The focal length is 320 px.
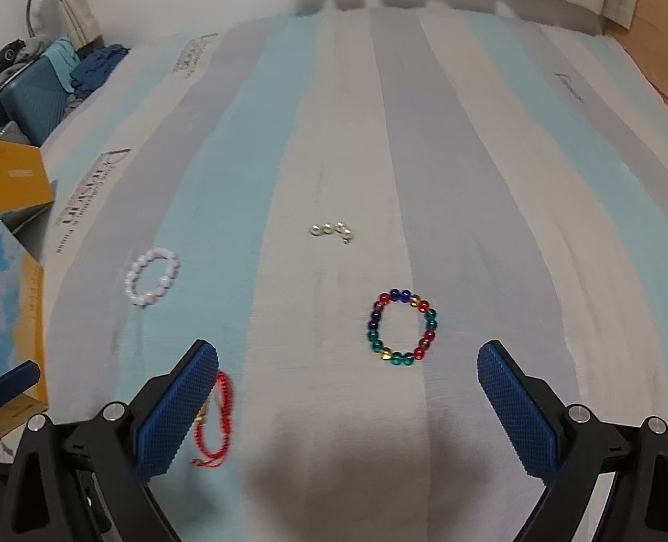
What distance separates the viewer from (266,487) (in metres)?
0.206

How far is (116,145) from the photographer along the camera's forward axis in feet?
1.720

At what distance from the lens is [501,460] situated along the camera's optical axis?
198 millimetres

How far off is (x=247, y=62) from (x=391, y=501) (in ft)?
2.834

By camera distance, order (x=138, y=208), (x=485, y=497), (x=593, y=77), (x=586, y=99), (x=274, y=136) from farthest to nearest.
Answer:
(x=593, y=77) → (x=586, y=99) → (x=274, y=136) → (x=138, y=208) → (x=485, y=497)

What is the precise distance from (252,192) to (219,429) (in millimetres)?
272

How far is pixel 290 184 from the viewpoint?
0.384m

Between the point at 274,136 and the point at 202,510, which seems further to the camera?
the point at 274,136

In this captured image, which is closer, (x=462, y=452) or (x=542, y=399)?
(x=542, y=399)

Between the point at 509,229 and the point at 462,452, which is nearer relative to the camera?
the point at 462,452

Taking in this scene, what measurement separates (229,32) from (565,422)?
1.128 meters

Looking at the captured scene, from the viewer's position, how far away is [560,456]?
2.10 inches

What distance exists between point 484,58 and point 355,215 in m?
0.606

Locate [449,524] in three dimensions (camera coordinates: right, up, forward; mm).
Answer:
(83, -194, 177)

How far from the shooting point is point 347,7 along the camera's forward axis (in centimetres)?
82.3

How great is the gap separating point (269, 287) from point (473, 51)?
752 mm

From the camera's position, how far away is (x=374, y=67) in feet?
1.890

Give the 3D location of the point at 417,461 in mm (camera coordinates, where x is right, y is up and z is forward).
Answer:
(60, -145, 208)

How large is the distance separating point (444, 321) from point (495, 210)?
0.514 feet

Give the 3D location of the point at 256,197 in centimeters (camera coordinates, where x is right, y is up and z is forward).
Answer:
(-9.4, 8.8, 37.7)

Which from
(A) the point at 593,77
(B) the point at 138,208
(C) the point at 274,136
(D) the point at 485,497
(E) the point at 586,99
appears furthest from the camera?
(A) the point at 593,77

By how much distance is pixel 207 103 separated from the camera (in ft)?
1.831

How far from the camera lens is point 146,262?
33.1cm
